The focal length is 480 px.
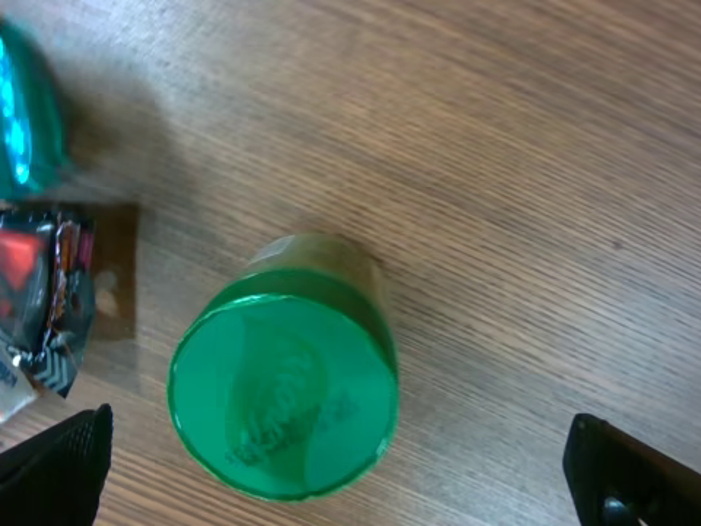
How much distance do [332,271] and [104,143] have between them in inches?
4.92

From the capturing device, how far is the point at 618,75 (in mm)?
182

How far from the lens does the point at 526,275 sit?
0.205 meters

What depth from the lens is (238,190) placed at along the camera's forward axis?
0.660 ft

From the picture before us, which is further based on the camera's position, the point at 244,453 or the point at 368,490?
the point at 368,490

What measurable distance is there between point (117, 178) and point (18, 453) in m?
0.156

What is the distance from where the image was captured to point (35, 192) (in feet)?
0.653

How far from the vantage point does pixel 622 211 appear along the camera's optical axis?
19.6 cm

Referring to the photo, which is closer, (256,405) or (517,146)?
(256,405)

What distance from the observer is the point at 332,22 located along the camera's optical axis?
18.2 cm

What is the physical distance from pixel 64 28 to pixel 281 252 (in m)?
0.130

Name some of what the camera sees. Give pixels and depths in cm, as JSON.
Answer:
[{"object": "jar", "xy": [285, 383], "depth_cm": 13.0}]

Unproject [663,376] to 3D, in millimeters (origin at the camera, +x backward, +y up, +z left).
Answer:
(-213, -50, -139)

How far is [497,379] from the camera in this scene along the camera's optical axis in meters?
0.218

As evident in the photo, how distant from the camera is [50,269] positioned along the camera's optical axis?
0.199 metres

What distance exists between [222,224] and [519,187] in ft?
0.413

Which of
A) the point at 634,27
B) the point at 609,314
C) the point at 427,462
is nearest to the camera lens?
the point at 634,27

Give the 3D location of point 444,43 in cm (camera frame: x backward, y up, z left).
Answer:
(-18.2, 8.5, -3.6)
